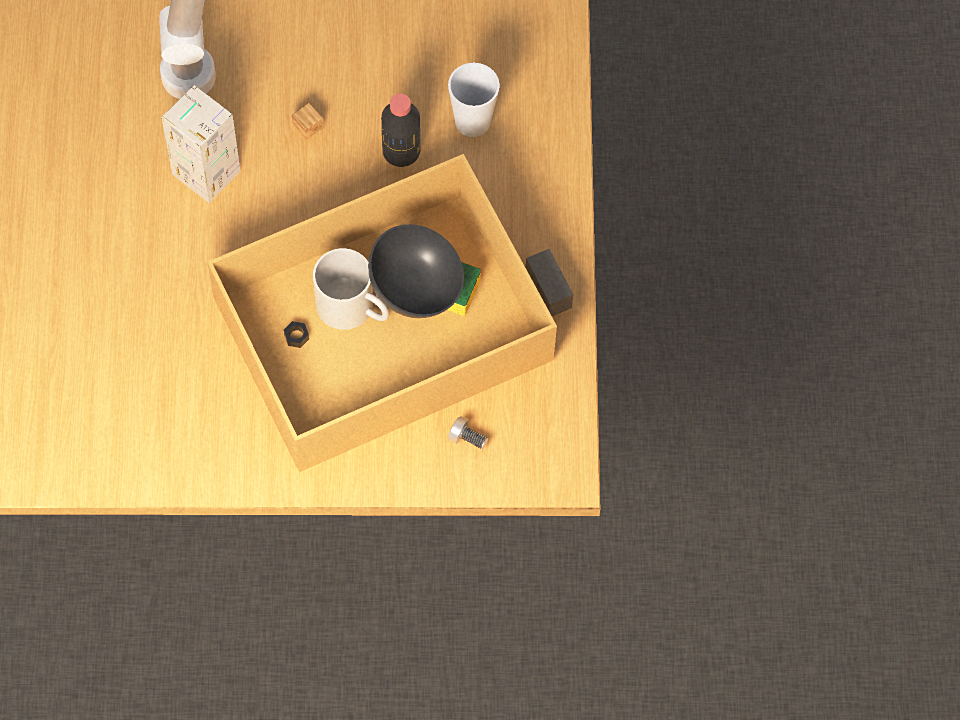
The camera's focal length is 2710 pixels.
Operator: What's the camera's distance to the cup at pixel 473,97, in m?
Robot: 4.03 m.
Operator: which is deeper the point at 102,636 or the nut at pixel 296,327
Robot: The point at 102,636.
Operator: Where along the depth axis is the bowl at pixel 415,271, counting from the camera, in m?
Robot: 3.88 m.
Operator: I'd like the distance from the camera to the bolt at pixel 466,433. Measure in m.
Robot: 3.82 m.
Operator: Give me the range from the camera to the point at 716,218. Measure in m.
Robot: 5.01 m.
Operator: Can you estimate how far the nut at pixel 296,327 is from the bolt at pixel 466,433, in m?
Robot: 0.30 m.
